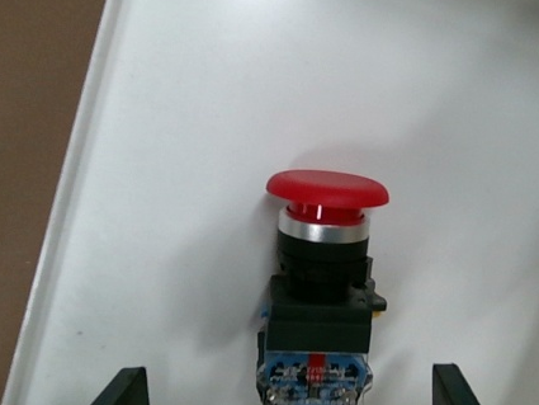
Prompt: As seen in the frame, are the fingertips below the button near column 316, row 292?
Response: Yes.

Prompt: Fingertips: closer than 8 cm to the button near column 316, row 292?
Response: Yes.

